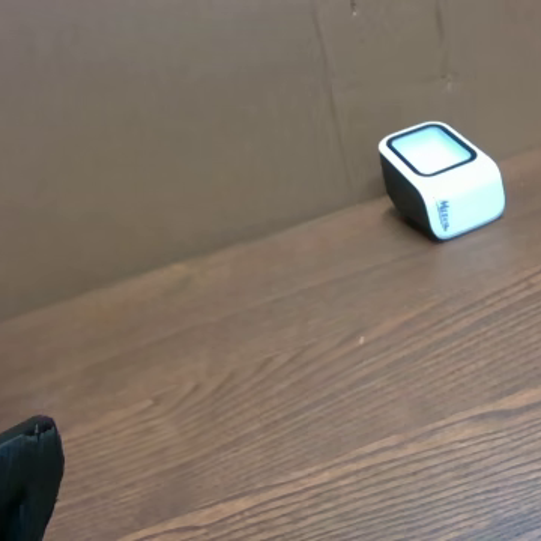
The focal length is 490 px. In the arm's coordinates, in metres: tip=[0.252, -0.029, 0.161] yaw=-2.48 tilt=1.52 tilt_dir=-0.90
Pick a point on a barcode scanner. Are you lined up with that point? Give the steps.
Barcode scanner: at (444, 181)
Going straight down, the gripper lands: below the picture
Error right in the picture ≈ 0.111 m
Error up in the picture ≈ 0.400 m
Picture right, in the arm's axes = (cos(yaw), sin(yaw)) = (cos(-2.48), sin(-2.48)) = (-0.789, -0.614)
Picture up, in the arm's axes = (-sin(yaw), cos(yaw)) = (0.614, -0.789)
Move = error right × picture right + error up × picture up = 0.111 × (-0.789, -0.614) + 0.400 × (0.614, -0.789) = (0.158, -0.384) m
Target = tip + move = (0.252, -0.029) + (0.158, -0.384) = (0.410, -0.413) m
Length of the move = √(0.158² + (-0.384)²) = 0.415 m
Lined up (within 0.02 m)? 0.415 ≥ 0.02, so no
